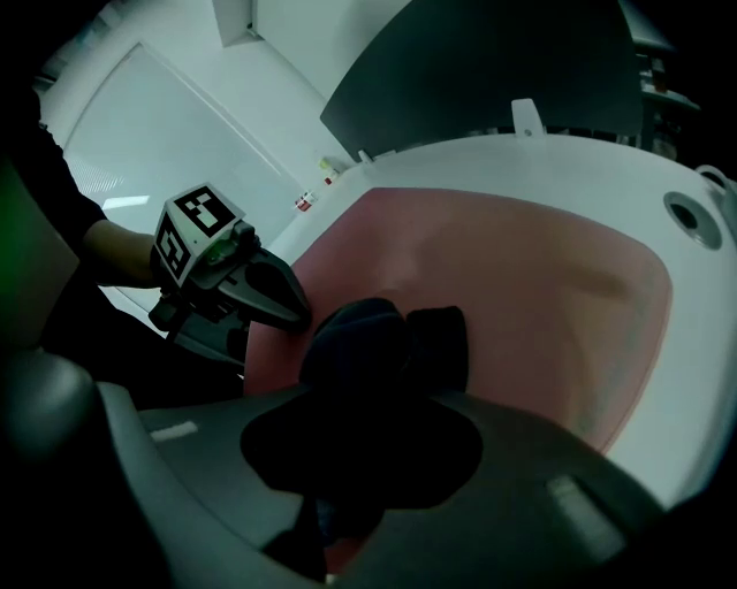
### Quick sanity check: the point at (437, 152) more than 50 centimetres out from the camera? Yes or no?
No.

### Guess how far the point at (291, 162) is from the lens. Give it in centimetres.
It's about 66.9 centimetres away.

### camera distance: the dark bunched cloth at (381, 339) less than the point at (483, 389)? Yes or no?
No.

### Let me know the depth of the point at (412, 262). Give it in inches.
6.2 inches from the camera.

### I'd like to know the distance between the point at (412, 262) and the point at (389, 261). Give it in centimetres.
~2.8 centimetres

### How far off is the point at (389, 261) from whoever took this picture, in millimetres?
Somewhere near 178 millimetres.

